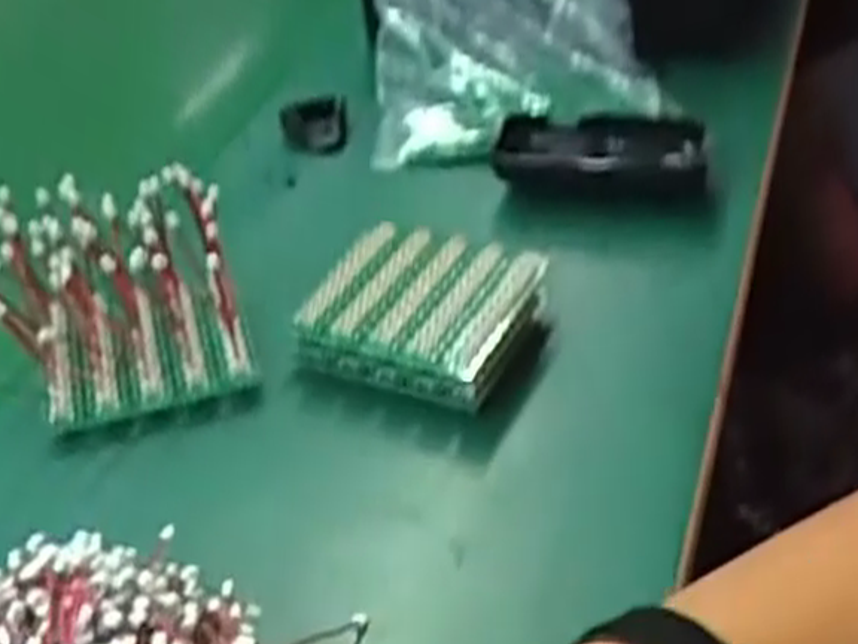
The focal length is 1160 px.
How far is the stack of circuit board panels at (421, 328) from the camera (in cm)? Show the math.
Opposite edges: (320, 283), (523, 337)
True span ≈ 9.0 cm
Span in pixels = √((523 - 320)² + (337 - 283)²) = 210 px
Depth = focal length × true span / span in pixels = 1160 × 9.0 / 210 = 49.7 cm
